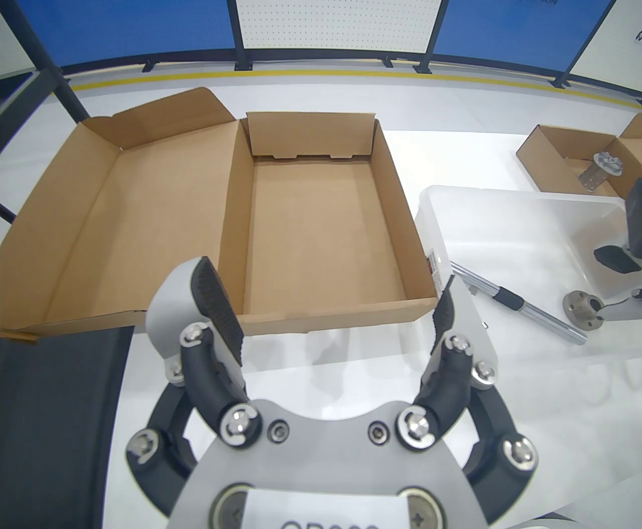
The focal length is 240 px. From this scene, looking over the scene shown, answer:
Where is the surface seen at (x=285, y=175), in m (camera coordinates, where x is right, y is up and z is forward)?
(-0.053, 0.146, 0.385)

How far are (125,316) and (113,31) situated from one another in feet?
6.057

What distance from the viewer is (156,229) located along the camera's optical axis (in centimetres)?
26.6

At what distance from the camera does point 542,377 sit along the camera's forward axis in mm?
268

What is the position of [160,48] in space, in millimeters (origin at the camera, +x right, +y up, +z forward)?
(-898, 1241, 1258)

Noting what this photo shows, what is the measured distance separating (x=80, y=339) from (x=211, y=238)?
195mm

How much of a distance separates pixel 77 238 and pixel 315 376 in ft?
1.078

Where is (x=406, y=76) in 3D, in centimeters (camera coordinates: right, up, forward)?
(60.5, 131.2, 159.6)

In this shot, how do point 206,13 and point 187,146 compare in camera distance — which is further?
point 206,13

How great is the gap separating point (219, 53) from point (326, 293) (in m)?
1.825

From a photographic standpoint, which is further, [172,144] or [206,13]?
[206,13]

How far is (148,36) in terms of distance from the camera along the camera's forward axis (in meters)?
1.193

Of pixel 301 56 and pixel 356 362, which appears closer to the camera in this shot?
pixel 356 362

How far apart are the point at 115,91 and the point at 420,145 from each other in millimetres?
1796

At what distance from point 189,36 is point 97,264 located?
170.1cm

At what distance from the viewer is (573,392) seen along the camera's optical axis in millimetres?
259

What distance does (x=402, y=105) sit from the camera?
4.619 ft

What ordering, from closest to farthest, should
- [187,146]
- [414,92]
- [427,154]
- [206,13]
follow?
[187,146], [427,154], [206,13], [414,92]

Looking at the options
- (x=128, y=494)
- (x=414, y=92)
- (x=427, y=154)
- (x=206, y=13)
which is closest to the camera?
(x=128, y=494)

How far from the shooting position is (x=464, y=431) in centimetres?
24.5

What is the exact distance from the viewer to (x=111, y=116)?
12.68 inches

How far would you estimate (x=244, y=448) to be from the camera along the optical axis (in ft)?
0.197

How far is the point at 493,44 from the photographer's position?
5.009 ft
